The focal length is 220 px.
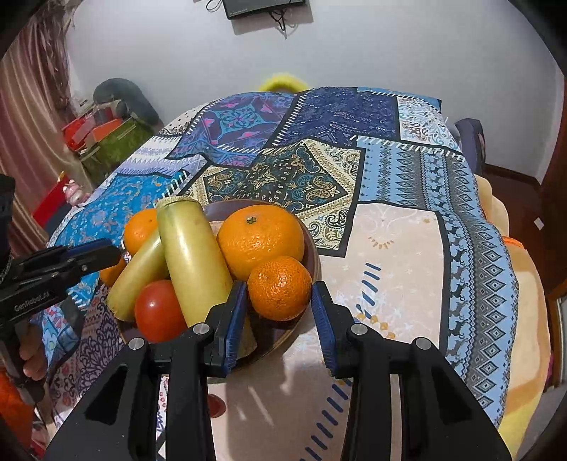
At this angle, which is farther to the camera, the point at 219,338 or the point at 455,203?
the point at 455,203

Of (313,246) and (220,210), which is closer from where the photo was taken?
(313,246)

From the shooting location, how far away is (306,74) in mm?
910

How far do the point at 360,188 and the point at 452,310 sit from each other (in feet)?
0.560

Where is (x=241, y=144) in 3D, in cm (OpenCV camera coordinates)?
(-6.2, -15.9, 36.0)

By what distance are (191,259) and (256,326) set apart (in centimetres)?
6.1

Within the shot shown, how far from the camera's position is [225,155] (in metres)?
0.346

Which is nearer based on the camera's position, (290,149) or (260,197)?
(260,197)

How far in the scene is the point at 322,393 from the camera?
0.382 ft

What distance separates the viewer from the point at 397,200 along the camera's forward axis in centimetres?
21.6

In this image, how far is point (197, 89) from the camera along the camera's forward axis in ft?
3.470

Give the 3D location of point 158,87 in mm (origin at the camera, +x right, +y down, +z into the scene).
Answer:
(-783, -971, 1046)

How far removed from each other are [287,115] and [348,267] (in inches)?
13.37

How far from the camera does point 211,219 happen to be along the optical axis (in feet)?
0.770

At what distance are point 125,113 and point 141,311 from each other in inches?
62.12

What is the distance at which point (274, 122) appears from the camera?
38.0 centimetres

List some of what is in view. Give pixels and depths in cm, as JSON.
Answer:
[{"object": "red tomato", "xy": [159, 312], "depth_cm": 12.2}, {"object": "small dark red fruit", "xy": [218, 407], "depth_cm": 10.7}, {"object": "brown plate", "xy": [312, 248], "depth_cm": 17.3}]

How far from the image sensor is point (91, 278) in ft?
0.718
